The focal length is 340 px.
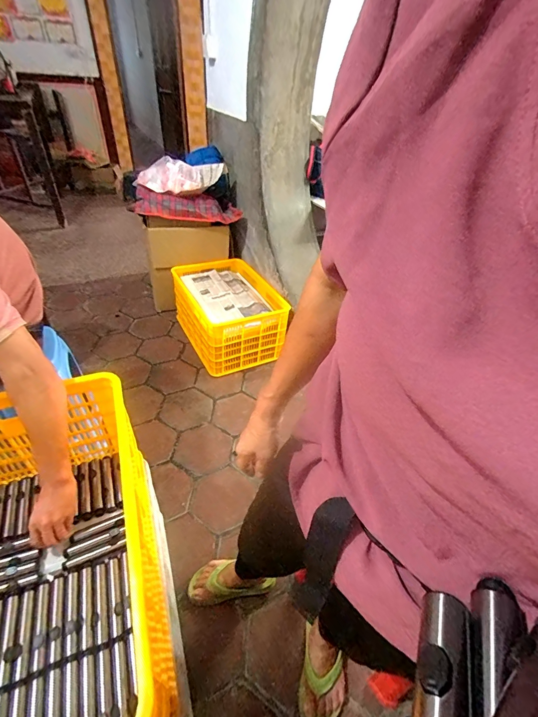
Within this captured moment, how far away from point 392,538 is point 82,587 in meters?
0.720

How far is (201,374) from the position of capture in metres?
1.683

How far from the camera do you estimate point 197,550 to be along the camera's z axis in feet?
3.485

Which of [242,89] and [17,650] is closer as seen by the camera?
[17,650]

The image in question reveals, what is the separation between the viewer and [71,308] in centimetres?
197.9

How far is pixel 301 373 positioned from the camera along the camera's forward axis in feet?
1.492

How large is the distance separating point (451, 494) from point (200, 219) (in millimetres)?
1755

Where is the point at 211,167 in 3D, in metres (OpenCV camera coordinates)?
(-0.289, -0.952, 1.707)

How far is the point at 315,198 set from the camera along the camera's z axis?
68.42 inches

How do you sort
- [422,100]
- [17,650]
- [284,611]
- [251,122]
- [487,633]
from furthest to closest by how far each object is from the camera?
1. [251,122]
2. [284,611]
3. [17,650]
4. [487,633]
5. [422,100]

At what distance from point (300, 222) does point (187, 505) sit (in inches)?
54.11

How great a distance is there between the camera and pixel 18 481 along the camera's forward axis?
2.726ft

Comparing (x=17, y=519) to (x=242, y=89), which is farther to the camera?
(x=242, y=89)

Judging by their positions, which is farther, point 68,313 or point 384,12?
point 68,313

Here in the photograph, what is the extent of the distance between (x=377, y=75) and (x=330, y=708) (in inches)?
45.86

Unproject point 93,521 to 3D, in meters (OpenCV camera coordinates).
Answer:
(-0.409, 0.381, 0.796)

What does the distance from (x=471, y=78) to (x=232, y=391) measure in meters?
1.501

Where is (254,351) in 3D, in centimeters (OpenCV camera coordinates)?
(-7.0, -3.6, 168.0)

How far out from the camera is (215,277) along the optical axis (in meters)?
1.871

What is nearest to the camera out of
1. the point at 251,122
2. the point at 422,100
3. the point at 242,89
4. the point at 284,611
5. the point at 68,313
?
the point at 422,100

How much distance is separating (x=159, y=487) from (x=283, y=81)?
164.6 centimetres

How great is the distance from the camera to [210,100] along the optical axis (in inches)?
69.26

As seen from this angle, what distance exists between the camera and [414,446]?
19.2cm
